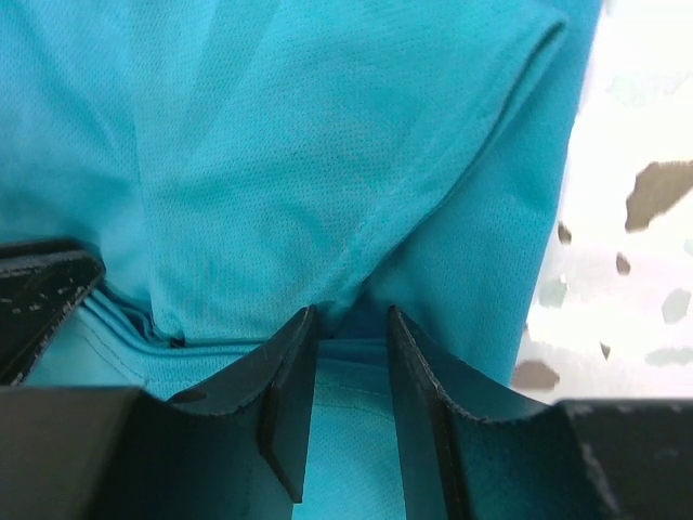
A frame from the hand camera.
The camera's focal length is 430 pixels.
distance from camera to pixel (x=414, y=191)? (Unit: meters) 0.129 m
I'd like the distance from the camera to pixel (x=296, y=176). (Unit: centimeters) 13.7 cm
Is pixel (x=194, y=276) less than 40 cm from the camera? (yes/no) yes
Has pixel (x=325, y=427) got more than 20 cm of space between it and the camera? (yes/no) no
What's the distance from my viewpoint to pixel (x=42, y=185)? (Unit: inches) 6.6 in
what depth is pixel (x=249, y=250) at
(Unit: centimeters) 14.8 cm
